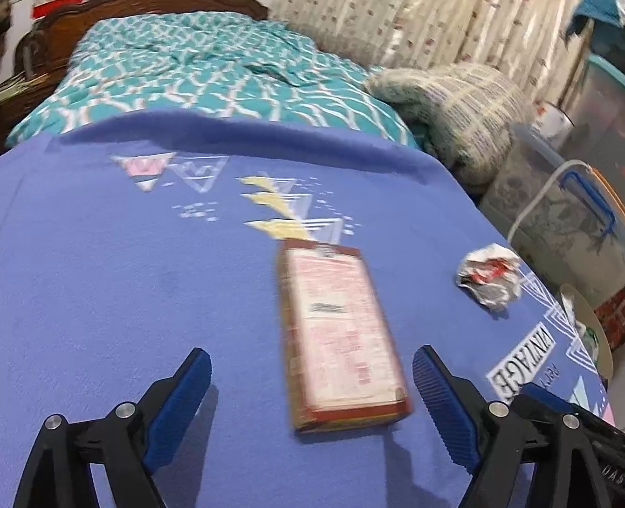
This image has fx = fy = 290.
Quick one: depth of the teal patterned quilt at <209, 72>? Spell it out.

Sixty-nine centimetres

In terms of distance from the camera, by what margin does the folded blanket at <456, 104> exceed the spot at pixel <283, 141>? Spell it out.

Eighteen centimetres

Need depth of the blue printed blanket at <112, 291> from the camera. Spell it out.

Fifteen centimetres

